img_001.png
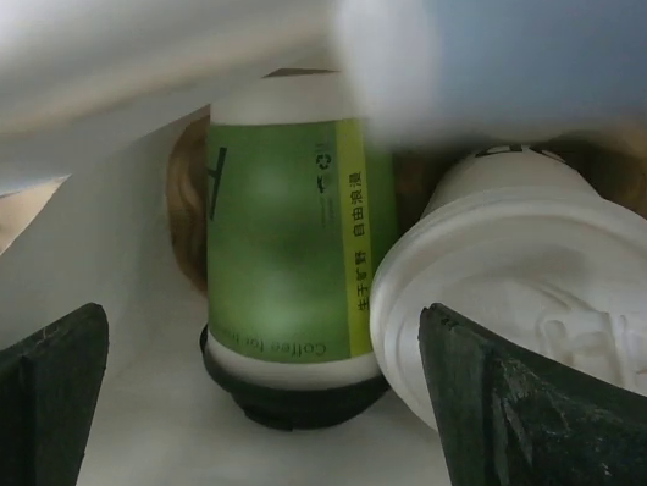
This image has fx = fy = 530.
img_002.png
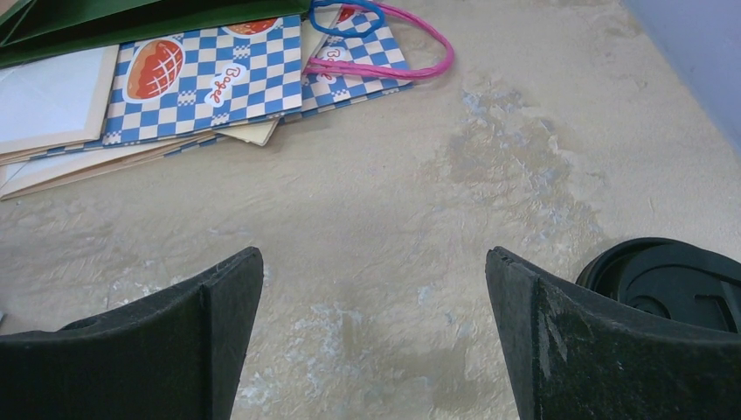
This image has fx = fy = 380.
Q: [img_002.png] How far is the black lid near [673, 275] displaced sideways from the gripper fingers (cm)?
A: right 14.1
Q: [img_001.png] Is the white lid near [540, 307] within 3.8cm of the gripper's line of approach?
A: No.
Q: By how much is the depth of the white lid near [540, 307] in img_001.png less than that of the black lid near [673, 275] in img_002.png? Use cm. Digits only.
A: 2.4
